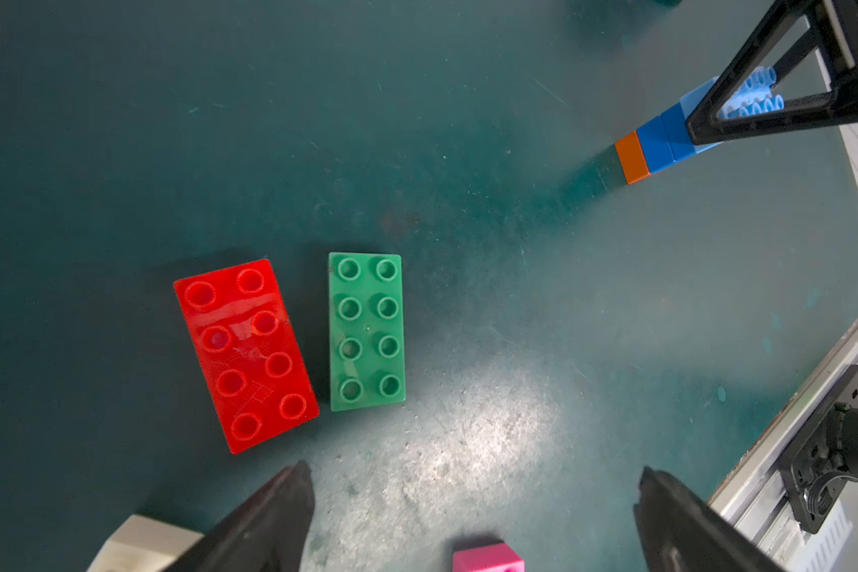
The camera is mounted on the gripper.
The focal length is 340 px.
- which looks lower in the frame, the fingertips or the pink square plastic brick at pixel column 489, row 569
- The pink square plastic brick at pixel column 489, row 569.
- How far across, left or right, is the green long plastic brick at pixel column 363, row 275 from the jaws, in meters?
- Left by 0.05 m.
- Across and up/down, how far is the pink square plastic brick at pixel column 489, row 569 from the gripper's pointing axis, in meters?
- Right by 0.01 m and down by 0.09 m.
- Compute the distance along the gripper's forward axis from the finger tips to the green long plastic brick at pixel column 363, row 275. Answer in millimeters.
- Approximately 77 mm.
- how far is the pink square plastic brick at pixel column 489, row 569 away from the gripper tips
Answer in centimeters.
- Approximately 9 cm.
